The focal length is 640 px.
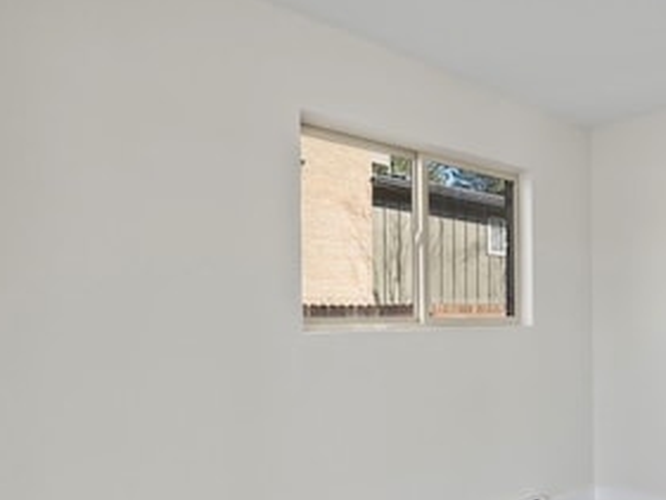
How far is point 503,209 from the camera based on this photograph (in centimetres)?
356

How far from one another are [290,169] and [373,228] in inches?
22.2

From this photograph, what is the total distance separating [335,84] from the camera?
2.79 m

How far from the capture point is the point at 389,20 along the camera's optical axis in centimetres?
270

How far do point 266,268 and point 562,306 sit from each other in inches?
78.4

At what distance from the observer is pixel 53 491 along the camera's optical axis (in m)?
2.07

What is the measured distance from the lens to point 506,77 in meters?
3.21

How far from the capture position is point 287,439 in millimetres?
2523

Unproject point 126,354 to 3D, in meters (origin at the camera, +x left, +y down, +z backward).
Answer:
(0.64, 0.35, -2.23)

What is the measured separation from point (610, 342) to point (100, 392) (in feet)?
9.49

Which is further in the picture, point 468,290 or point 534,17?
point 468,290

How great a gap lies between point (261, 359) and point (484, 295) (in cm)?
144

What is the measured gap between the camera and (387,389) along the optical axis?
2.84 metres

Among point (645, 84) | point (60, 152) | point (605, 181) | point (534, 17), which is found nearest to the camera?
point (60, 152)

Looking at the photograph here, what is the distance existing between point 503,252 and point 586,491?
5.31 ft

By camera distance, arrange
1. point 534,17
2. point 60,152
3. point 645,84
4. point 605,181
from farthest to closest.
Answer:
point 605,181
point 645,84
point 534,17
point 60,152

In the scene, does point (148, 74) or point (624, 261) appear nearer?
point (148, 74)

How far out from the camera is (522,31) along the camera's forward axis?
270cm

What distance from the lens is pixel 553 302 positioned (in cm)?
360

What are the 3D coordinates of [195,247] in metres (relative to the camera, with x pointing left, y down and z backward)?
(0.45, 0.00, -2.39)

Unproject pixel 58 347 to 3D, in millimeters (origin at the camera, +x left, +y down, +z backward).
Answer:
(795, 304, -2113)

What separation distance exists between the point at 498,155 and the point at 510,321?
92 centimetres
